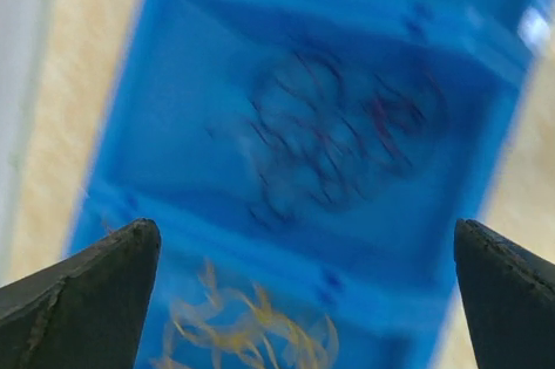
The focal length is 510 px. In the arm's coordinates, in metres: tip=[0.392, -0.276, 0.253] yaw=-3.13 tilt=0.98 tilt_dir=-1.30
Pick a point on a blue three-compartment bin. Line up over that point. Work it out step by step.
Blue three-compartment bin: at (346, 13)
Spot straight below the gripper: (421, 214)
Error right in the picture ≈ -0.022 m
Error up in the picture ≈ 0.112 m
Picture right, in the arm's axes = (cos(yaw), sin(yaw)) = (cos(-3.13), sin(-3.13)) = (-1.000, -0.012)
Picture up, in the arm's axes = (-sin(yaw), cos(yaw)) = (0.012, -1.000)
Move = error right × picture right + error up × picture up = -0.022 × (-1.000, -0.012) + 0.112 × (0.012, -1.000) = (0.023, -0.112) m
Target = tip + move = (0.392, -0.276) + (0.023, -0.112) = (0.415, -0.388) m
Length of the move = √(0.023² + (-0.112)²) = 0.114 m
Lined up to begin with (within 0.02 m)? 0.114 ≥ 0.02, so no
